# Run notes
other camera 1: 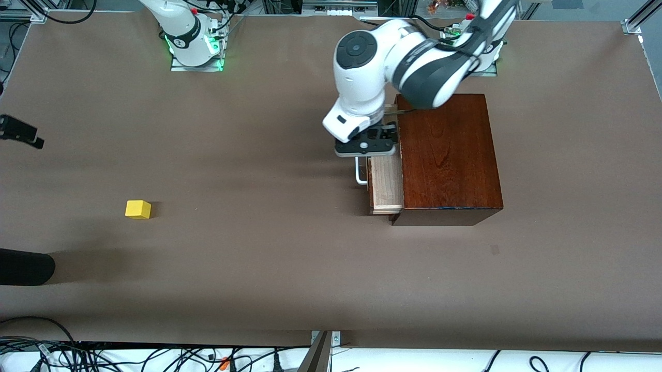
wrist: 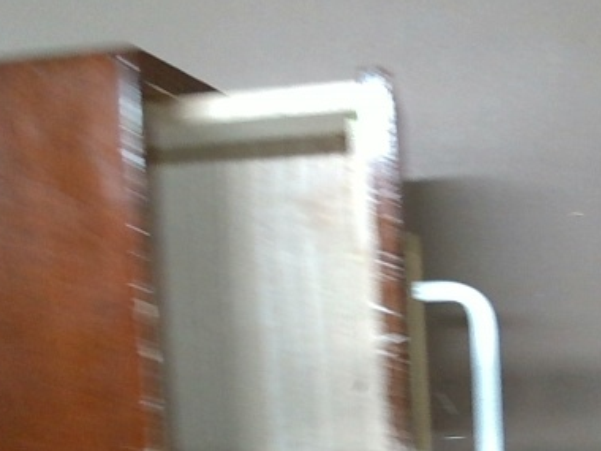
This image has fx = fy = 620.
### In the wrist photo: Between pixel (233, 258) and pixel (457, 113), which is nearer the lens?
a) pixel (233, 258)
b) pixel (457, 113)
a) pixel (233, 258)

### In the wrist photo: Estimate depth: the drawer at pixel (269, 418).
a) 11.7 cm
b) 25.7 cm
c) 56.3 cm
b) 25.7 cm

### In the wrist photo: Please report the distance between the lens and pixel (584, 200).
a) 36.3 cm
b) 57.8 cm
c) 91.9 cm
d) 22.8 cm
a) 36.3 cm

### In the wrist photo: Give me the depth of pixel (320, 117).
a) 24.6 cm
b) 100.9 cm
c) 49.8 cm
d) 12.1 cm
a) 24.6 cm

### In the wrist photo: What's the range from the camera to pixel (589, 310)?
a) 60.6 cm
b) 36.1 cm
b) 36.1 cm

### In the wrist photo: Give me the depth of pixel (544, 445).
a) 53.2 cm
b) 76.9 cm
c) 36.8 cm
c) 36.8 cm

